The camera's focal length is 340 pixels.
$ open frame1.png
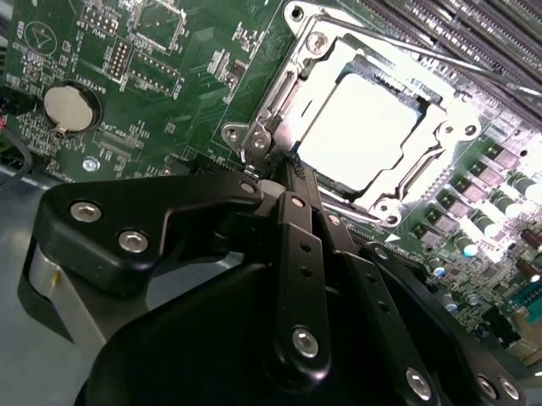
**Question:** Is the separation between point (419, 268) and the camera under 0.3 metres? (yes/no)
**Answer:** Yes.

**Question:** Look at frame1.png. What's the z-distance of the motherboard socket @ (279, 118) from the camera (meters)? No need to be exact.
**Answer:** 0.15 metres.

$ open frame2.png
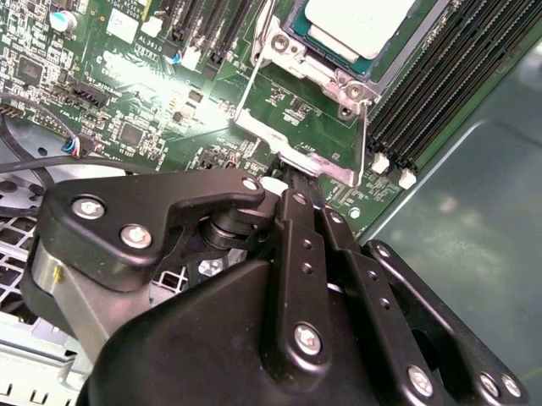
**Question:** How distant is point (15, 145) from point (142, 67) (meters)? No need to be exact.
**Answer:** Just about 0.09 metres.

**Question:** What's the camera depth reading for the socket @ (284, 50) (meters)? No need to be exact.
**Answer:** I'd say 0.17 metres.

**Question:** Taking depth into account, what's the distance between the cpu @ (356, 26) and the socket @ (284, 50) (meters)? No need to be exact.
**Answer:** Close to 0.04 metres.

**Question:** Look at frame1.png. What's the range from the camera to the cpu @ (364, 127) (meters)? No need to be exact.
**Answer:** About 0.15 metres.

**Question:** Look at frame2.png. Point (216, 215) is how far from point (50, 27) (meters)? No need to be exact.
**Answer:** 0.14 metres or so.

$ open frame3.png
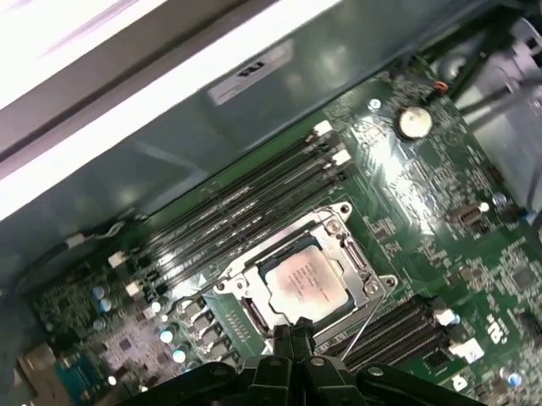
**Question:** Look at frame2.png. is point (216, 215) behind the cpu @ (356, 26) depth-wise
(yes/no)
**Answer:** No.

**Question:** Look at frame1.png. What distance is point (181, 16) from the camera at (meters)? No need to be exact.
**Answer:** Estimated at 0.13 metres.

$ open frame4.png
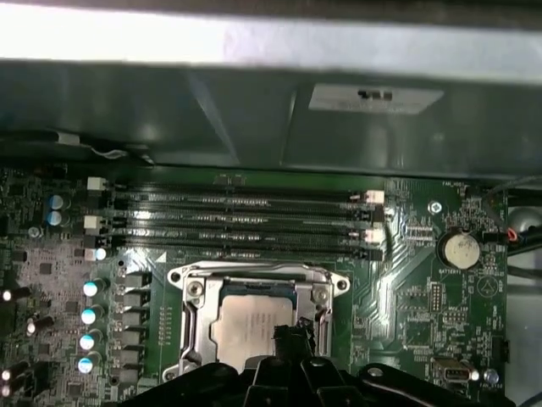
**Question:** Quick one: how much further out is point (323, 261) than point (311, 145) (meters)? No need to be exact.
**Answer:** Approximately 0.05 metres.

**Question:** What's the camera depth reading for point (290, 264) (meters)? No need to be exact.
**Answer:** Depth: 0.19 metres.

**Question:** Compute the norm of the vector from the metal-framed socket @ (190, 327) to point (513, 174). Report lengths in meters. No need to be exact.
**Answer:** Straight line: 0.20 metres.

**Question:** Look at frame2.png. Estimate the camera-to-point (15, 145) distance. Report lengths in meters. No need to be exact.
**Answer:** Its depth is about 0.20 metres.

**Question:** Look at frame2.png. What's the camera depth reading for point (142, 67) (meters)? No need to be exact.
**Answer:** Approximately 0.18 metres.

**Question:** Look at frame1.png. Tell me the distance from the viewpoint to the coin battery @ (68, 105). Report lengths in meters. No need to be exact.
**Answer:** I'd say 0.14 metres.

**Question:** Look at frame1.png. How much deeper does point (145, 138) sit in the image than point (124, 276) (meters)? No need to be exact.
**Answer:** Estimated 0.09 metres.

